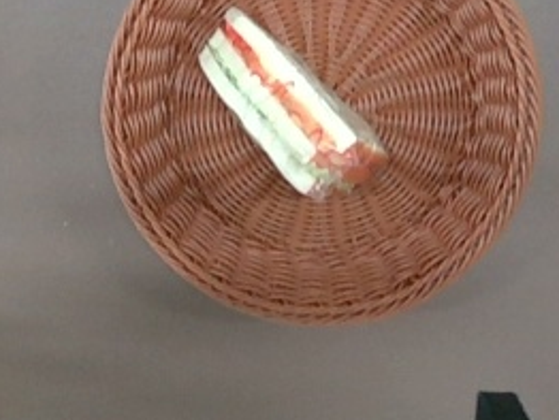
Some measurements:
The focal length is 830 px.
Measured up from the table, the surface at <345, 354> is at 0.0 cm.
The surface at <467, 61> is 1.8 cm above the table.
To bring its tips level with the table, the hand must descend 45.1 cm.
